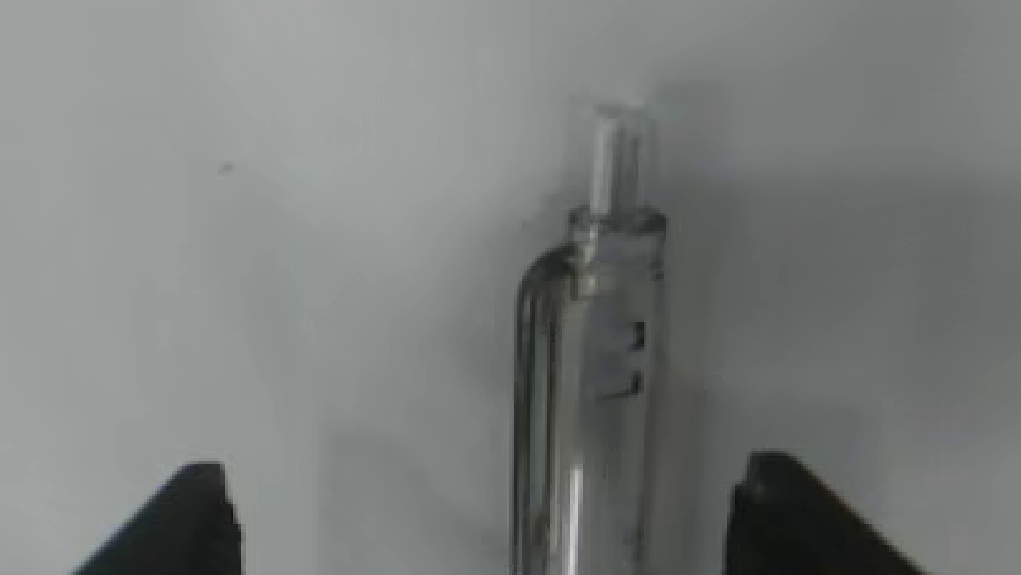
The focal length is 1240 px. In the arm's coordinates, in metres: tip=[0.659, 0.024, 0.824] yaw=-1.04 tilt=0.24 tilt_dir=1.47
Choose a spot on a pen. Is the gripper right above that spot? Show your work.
Pen: at (591, 295)
Spot straight below the gripper: (503, 411)
Gap right in the picture: about 0.009 m
Gap up in the picture: about 0.014 m
Picture right, in the arm's axes = (cos(yaw), sin(yaw)) = (cos(-1.04), sin(-1.04)) = (0.506, -0.862)
Picture up, in the arm's axes = (-sin(yaw), cos(yaw)) = (0.862, 0.506)
Move = gap right * picture right + gap up * picture up = 0.009 * (0.506, -0.862) + 0.014 * (0.862, 0.506) = (0.017, -0.001) m
New position = tip + move = (0.659, 0.024) + (0.017, -0.001) = (0.676, 0.023) m
Distance to move = sqrt(0.017^2 + (-0.001)^2) = 0.017 m
Lined up (within 0.02 m)? 0.017 < 0.02, so yes
